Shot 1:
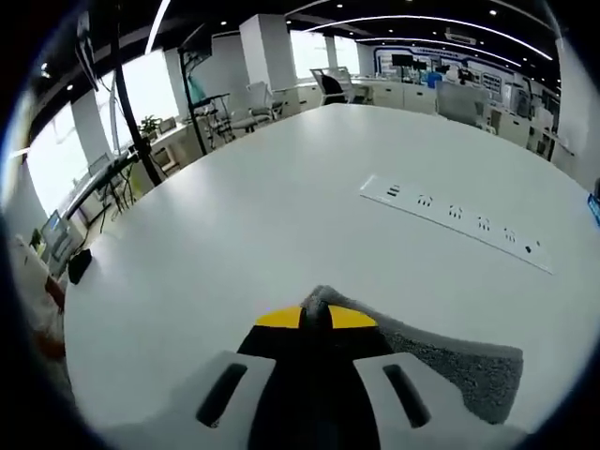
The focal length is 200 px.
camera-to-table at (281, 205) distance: 25 cm
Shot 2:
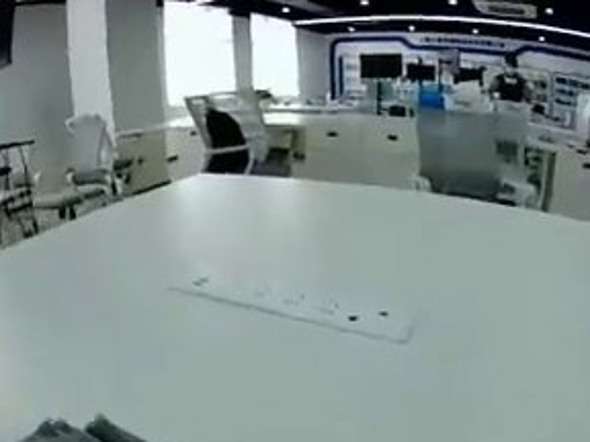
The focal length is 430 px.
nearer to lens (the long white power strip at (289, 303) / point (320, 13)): The long white power strip at (289, 303)
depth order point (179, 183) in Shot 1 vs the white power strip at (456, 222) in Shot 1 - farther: Point (179, 183) in Shot 1
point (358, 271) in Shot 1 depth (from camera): 16 cm
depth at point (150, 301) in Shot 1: 16 cm
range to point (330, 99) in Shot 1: 187 cm
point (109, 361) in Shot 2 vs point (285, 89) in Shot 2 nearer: Point (109, 361) in Shot 2
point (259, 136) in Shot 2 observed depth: 280 cm
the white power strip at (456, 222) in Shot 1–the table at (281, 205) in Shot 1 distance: 21 cm
